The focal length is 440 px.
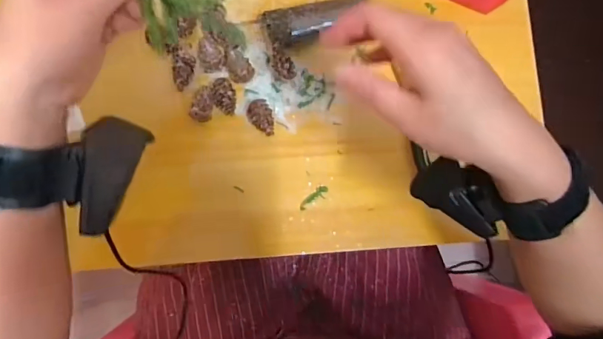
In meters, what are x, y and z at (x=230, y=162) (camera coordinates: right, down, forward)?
(-0.069, -0.007, 0.429)

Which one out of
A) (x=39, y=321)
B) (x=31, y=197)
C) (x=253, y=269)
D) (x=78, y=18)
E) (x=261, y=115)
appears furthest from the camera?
(x=253, y=269)

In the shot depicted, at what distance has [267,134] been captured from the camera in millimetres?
428

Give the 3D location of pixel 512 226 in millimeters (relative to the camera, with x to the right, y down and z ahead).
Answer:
(138, 37, 288)

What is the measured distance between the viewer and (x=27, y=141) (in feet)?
0.804

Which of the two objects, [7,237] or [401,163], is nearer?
[7,237]

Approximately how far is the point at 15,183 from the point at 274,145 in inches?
9.18

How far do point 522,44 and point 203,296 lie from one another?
434 mm

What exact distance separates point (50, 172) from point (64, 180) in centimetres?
1.0

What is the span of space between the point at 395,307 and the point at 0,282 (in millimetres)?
348

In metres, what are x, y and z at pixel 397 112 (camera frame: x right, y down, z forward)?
(0.055, -0.033, 0.252)

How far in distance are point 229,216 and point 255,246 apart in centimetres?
3.9

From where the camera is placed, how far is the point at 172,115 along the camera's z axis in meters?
0.423

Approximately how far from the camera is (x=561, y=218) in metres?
0.269

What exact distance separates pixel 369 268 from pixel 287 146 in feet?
0.516

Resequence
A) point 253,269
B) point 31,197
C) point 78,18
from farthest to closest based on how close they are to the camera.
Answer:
1. point 253,269
2. point 31,197
3. point 78,18

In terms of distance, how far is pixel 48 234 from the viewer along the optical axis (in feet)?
0.961

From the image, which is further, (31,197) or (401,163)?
(401,163)

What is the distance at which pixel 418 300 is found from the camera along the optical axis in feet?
1.529

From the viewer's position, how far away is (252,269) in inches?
18.73

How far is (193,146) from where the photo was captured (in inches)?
16.75

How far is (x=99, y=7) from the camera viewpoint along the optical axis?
0.760 ft
